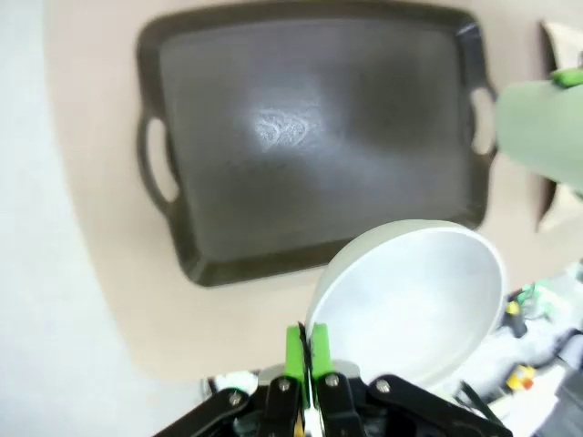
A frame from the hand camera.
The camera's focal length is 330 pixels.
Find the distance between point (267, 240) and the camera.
roughly 37.4 cm

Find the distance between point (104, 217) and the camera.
roughly 31.4 cm

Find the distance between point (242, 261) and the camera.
roughly 37.3 cm

